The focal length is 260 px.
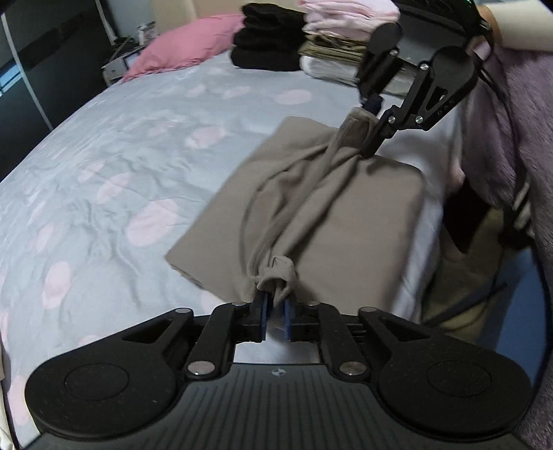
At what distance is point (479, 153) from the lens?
0.951ft

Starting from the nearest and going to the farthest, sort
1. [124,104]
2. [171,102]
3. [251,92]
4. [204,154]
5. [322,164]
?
[322,164]
[204,154]
[251,92]
[171,102]
[124,104]

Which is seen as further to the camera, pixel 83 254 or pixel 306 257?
pixel 83 254

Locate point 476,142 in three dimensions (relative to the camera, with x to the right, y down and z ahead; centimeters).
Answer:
(30.3, -13.4, 28.7)

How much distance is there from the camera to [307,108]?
396mm

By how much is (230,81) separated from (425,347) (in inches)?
26.57

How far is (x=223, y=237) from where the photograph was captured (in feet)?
0.66

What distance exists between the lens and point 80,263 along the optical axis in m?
0.26

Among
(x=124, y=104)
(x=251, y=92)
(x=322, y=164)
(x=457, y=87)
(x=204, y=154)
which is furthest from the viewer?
(x=124, y=104)

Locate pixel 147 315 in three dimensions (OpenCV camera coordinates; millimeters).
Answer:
(-121, 79, 209)

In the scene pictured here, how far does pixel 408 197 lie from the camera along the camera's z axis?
8.51 inches

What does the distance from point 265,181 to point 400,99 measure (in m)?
0.35

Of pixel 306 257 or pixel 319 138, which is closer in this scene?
pixel 306 257

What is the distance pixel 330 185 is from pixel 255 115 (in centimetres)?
26.4

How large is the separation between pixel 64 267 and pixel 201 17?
1.60 meters

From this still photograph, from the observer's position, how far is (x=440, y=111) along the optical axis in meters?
0.17

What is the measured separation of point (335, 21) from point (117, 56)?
2.08m

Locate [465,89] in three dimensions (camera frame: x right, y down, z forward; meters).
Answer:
(0.153, -0.114, 0.144)

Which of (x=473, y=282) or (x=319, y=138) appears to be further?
(x=473, y=282)

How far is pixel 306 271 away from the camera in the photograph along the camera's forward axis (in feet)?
0.59

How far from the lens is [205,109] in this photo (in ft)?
1.55

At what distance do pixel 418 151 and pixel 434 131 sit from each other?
0.08m

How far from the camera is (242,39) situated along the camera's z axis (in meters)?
0.55
